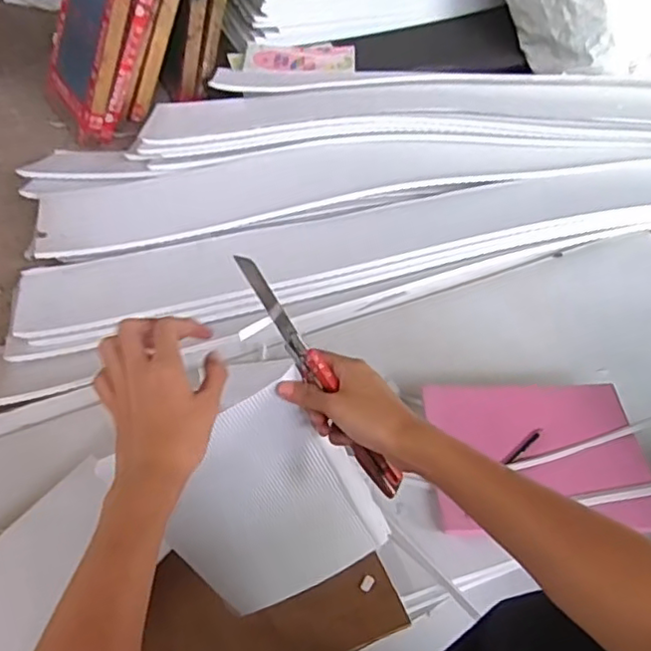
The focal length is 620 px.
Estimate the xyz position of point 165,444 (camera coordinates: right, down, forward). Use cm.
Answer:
(-10.0, 7.5, 38.1)

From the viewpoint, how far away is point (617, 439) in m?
0.790

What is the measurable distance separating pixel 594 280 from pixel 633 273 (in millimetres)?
63

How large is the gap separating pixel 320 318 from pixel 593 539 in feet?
2.613

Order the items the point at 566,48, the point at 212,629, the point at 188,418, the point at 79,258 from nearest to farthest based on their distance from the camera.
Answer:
the point at 188,418 → the point at 212,629 → the point at 79,258 → the point at 566,48

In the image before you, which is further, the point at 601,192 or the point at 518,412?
the point at 601,192

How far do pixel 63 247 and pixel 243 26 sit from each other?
0.792m

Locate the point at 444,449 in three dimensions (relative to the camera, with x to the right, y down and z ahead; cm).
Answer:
(7.5, 7.9, 39.2)

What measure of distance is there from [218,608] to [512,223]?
3.106 ft

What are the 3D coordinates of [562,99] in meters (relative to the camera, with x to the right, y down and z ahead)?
(0.478, -0.453, 1.305)

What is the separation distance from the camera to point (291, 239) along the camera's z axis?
1.226 m

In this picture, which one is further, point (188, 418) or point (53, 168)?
point (53, 168)

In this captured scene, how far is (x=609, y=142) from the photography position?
1.315 m

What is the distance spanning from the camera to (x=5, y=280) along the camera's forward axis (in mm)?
1191

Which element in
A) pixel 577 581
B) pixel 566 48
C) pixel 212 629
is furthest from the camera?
pixel 566 48

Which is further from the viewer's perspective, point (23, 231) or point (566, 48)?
point (566, 48)

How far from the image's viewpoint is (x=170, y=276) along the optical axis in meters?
1.158

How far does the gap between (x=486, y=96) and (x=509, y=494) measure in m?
1.124

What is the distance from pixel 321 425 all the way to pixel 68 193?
3.227ft

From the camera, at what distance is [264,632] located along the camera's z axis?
2.099 ft

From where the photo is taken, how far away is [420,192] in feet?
4.198

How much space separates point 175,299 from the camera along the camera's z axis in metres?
1.151

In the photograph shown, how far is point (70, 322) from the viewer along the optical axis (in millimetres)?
1111
